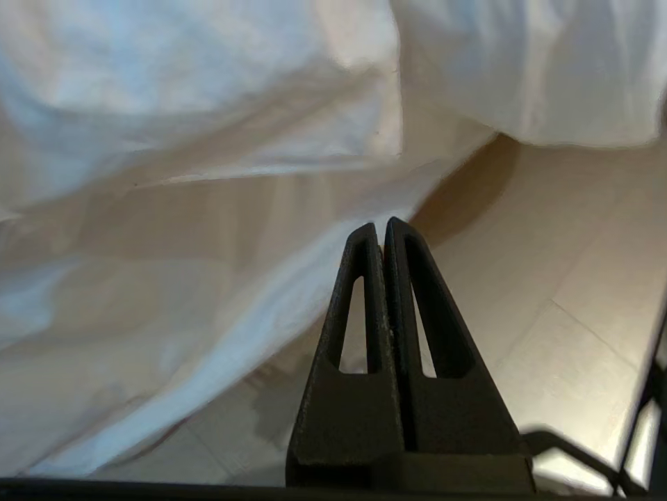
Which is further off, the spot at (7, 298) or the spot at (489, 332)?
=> The spot at (489, 332).
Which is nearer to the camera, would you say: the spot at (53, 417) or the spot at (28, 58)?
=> The spot at (28, 58).
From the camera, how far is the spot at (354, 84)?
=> 20.5 centimeters.
